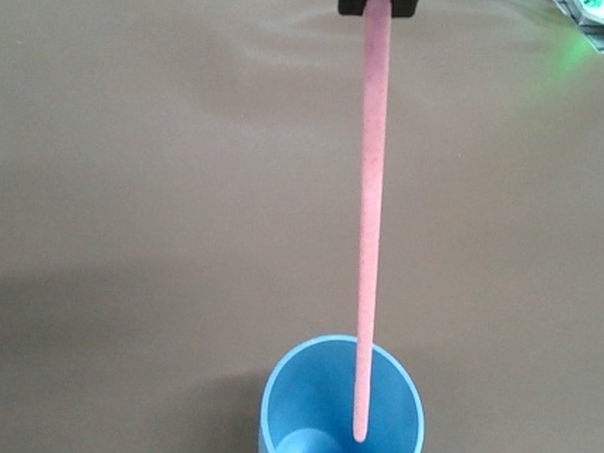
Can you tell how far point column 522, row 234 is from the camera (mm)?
483 mm.
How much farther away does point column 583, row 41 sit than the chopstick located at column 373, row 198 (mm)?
536 mm.
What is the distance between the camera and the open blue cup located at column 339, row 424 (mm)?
341 mm.
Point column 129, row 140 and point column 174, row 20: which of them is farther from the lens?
Point column 174, row 20.
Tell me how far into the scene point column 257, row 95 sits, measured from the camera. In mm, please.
543 mm.
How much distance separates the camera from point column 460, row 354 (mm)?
405 mm.
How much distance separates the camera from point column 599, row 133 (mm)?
591 mm.
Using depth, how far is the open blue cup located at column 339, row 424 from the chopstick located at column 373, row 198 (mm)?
211 mm.
